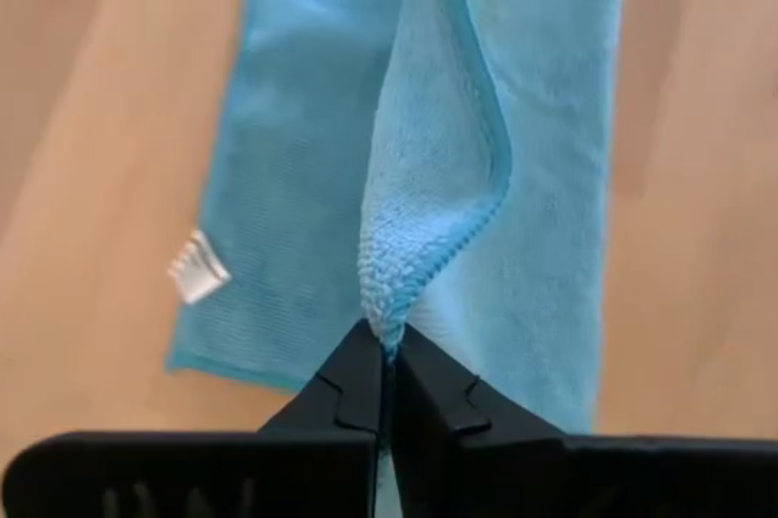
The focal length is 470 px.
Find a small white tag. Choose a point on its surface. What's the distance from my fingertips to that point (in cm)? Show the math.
Where the fingertips would meet: pixel (384, 344), depth ~ 11.0 cm
Small white tag: pixel (198, 272), depth ~ 20.9 cm
Forward = object depth - fingertip depth = 20.9 - 11.0 = 9.9 cm
Right of the fingertips ~ -7.4 cm
Down from the fingertips ~ -1.5 cm
Distance = sqrt(forward**2 + right**2 + down**2) = sqrt(9.9**2 + (-7.4)**2 + (-1.5)**2) = 12.5 cm
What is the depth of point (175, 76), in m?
0.22
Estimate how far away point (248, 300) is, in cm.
20.9
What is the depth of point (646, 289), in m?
0.23
